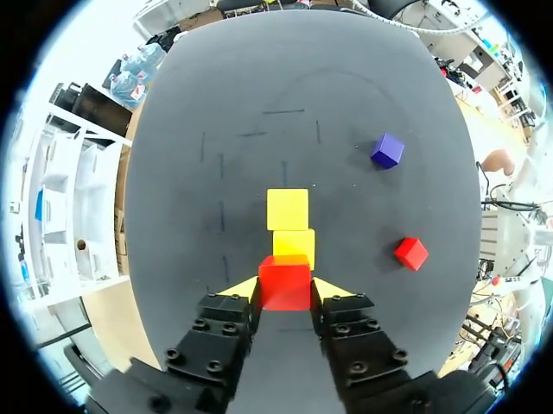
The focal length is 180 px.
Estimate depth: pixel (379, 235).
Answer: 20.9 centimetres
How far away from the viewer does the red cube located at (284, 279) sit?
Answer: 9.8 centimetres
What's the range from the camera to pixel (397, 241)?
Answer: 20.7 centimetres
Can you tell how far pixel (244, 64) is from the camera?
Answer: 23.6 centimetres
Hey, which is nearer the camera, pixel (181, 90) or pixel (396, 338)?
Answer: Pixel (396, 338)
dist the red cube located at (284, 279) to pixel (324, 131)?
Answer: 19.6 centimetres
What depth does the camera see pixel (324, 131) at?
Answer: 22.0 centimetres
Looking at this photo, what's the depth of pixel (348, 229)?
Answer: 21.3 centimetres
